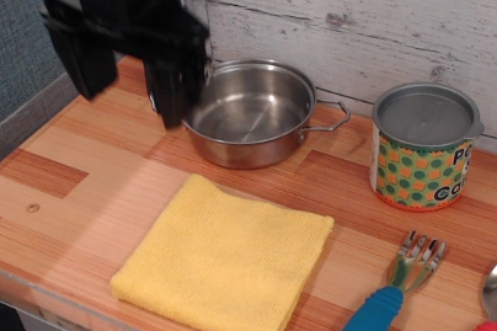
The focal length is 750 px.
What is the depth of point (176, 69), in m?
0.37
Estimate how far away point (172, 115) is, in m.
0.39
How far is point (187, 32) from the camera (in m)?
0.36
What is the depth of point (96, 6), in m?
0.36
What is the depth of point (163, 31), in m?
0.36
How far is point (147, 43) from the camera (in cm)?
38.0
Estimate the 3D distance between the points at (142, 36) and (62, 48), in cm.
4.7
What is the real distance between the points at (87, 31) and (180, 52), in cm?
6.0
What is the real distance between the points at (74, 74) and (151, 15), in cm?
7.1
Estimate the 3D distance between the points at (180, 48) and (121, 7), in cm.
3.3
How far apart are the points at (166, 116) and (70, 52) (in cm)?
6.1
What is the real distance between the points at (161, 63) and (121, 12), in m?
0.03
